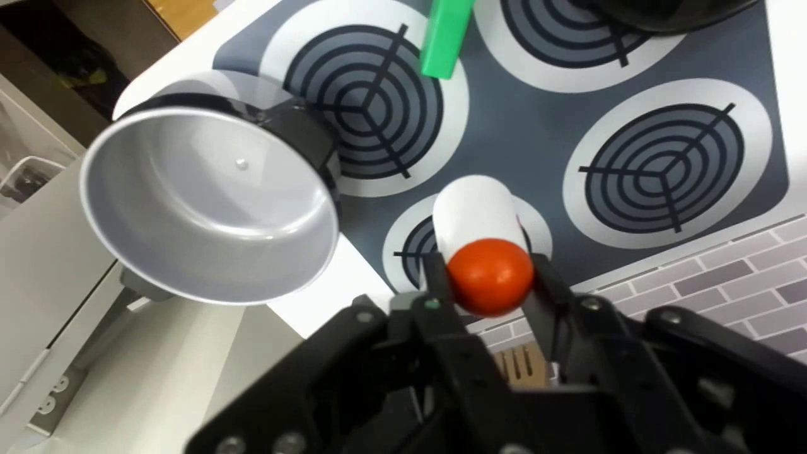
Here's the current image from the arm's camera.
If the red-capped white bottle near x=476, y=214 were perfectly sharp in this shot, would any blur on the stovetop come from it being in front of the focus or behind the focus? -> behind the focus
Which has less clearance from the photo's bottom edge, the red-capped white bottle near x=476, y=214 or the stovetop? -> the red-capped white bottle
Scanning the photo from top to bottom, which of the red-capped white bottle near x=476, y=214 or the stovetop would you reach last? -> the red-capped white bottle
